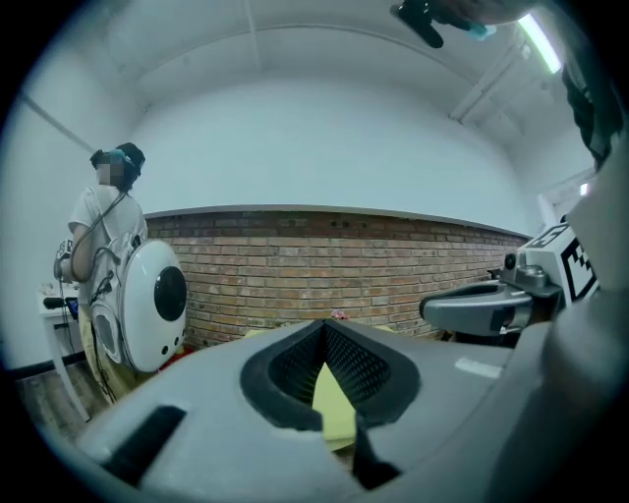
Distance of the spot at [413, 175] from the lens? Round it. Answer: Around 82 centimeters.
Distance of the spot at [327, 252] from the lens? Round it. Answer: Around 85 centimeters.
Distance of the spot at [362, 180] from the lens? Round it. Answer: Around 78 centimeters.
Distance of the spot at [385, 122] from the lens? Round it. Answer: Around 87 centimeters.
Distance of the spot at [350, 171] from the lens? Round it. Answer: Around 78 centimeters.
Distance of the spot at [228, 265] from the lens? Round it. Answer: Around 80 centimeters.
